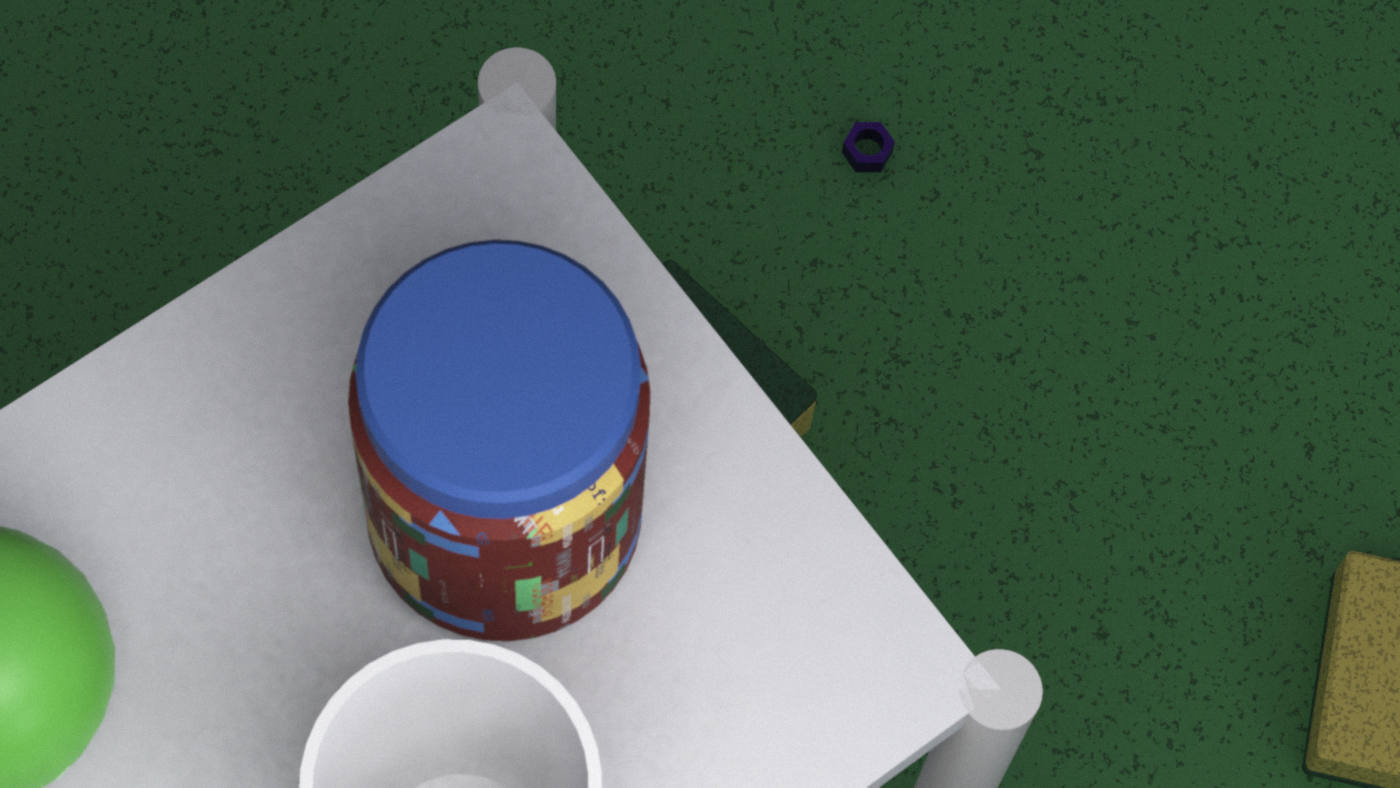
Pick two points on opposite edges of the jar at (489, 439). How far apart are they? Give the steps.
Physical size: about 6.9 cm
Endpoints: (352, 433), (646, 447)
Apparent size = sqrt((646 - 352)^2 + (447 - 433)^2) = 294 px
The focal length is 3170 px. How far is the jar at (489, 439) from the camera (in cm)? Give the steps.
Depth = focal length * physical size / apparent size = 3170 * 6.9 / 294 = 74.4 cm
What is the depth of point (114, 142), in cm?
135.2
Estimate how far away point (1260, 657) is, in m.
1.29
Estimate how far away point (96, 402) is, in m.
0.84
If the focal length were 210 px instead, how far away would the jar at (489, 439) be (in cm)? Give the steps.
Depth = focal length * physical size / apparent size = 210 * 6.9 / 294 = 4.9 cm
